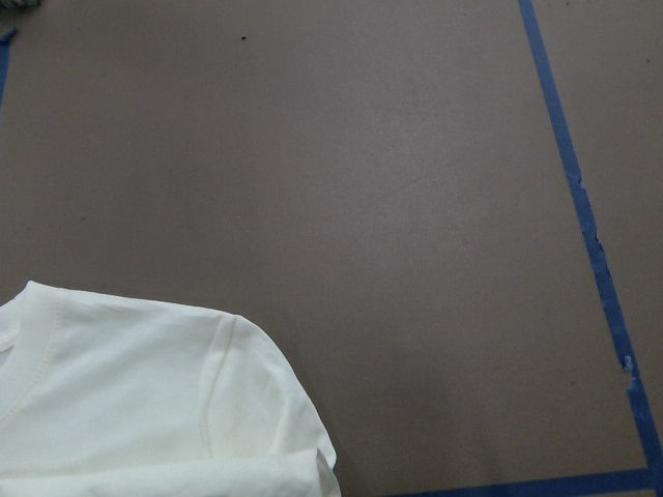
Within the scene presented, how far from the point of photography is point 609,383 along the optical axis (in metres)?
0.27

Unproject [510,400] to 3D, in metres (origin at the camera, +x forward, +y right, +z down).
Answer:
(0.270, 0.100, 0.086)

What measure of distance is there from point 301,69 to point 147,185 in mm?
138

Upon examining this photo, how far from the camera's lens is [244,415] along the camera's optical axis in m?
0.27

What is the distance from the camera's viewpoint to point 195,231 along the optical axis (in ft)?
1.02

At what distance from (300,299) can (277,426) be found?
0.241 feet

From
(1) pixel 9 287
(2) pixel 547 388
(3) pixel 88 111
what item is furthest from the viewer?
(3) pixel 88 111

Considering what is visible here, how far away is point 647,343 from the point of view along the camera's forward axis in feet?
0.91

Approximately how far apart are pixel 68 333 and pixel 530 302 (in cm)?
28.0

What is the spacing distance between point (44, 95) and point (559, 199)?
371 millimetres

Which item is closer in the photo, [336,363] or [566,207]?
[336,363]

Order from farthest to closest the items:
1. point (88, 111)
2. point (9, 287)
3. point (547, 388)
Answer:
point (88, 111), point (9, 287), point (547, 388)

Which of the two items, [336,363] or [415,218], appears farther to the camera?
[415,218]

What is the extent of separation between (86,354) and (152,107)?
0.18m

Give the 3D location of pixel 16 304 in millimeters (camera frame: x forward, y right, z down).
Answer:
(298, -198, 36)

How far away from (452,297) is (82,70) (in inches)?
12.37

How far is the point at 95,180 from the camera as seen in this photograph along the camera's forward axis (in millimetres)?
327

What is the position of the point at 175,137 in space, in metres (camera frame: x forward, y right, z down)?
(0.336, -0.110, -0.077)

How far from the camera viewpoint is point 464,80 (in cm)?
34.3

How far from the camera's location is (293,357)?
28.2cm

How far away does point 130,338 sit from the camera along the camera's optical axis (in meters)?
0.29

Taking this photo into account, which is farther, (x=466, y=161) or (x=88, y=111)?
(x=88, y=111)

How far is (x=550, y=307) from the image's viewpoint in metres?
0.29
